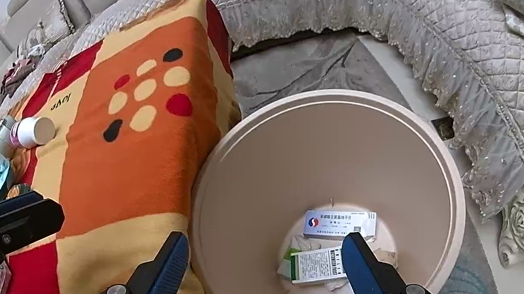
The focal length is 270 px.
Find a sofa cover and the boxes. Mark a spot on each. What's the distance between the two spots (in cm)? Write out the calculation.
Sofa cover: at (455, 32), depth ≈ 43.4 cm
Boxes: at (339, 223), depth ≈ 43.7 cm
Gap across the image ≈ 49.8 cm
Depth gap = 43.7 − 43.4 = 0.3 cm
Straight-line distance = √(gap across the image² + depth gap²) = √(49.8² + 0.3²) = 49.8 cm
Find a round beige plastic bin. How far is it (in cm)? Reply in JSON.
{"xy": [452, 190], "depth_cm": 19.4}
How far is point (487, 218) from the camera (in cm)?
42.9
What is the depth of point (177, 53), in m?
0.301
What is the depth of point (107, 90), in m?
0.312
